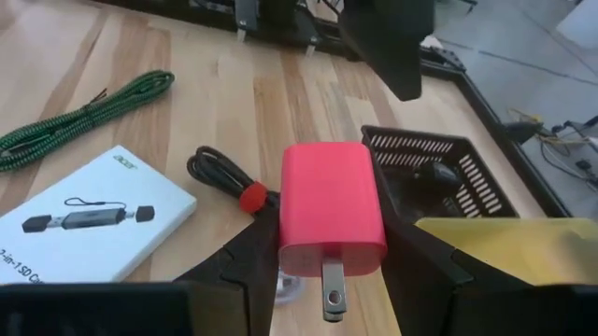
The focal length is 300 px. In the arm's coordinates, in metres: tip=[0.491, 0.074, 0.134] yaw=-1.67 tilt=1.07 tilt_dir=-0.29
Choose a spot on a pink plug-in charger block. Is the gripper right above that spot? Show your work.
Pink plug-in charger block: at (333, 215)
Where the gripper would land: (329, 220)
Offset right in the image ≈ -0.007 m
Offset up in the image ≈ -0.009 m
Image right, in the arm's axes = (cos(yaw), sin(yaw)) = (cos(-1.67), sin(-1.67)) = (-0.099, -0.995)
Image up, in the arm's axes = (-sin(yaw), cos(yaw)) = (0.995, -0.099)
Move = offset right × image right + offset up × image up = -0.007 × (-0.099, -0.995) + (-0.009) × (0.995, -0.099) = (-0.008, 0.008) m
New position = tip + move = (0.491, 0.074) + (-0.008, 0.008) = (0.483, 0.082) m
Distance to move = √((-0.008)² + 0.008²) = 0.011 m
Lined up (within 0.02 m)? 0.011 < 0.02, so yes
